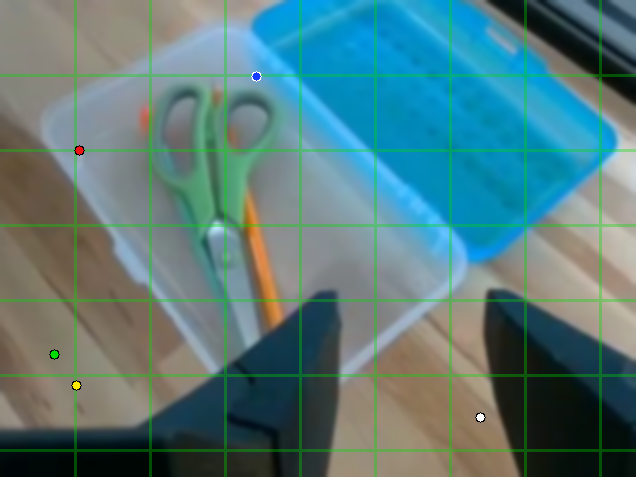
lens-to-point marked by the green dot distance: 11.3 in
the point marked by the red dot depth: 13.3 in
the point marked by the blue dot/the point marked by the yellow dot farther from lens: the point marked by the blue dot
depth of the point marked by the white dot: 10.9 in
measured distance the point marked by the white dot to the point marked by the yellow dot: 7.8 in
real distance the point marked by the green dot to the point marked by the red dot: 4.7 in
